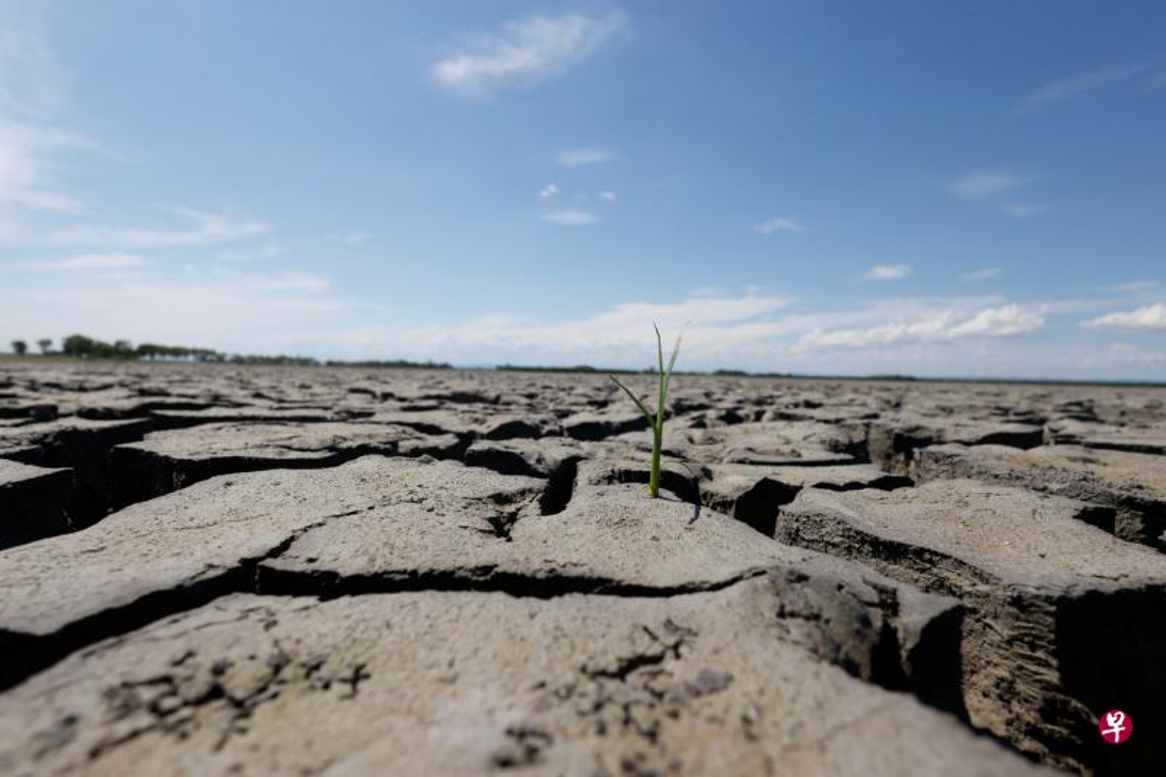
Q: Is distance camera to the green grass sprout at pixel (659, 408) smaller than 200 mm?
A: no
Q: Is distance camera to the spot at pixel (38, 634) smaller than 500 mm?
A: yes
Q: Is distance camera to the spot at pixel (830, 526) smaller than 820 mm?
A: yes
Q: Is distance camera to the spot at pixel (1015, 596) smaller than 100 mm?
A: no
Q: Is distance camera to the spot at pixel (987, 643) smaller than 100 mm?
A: no
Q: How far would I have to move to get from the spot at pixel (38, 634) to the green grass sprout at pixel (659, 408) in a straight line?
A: I'd say 26.9 cm.
